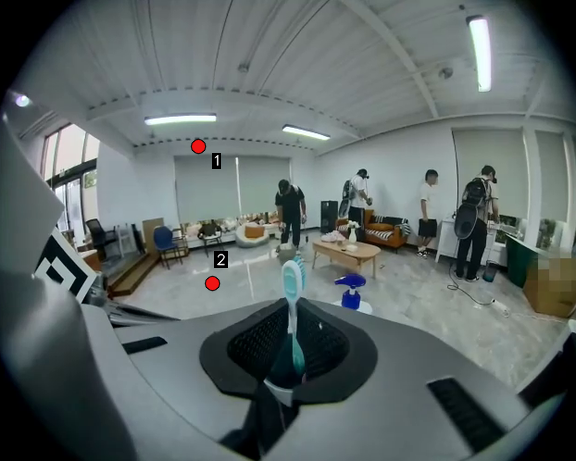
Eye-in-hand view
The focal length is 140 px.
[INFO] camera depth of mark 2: 6.0 feet
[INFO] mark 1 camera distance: 9.9 feet
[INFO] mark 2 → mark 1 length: 11.2 feet
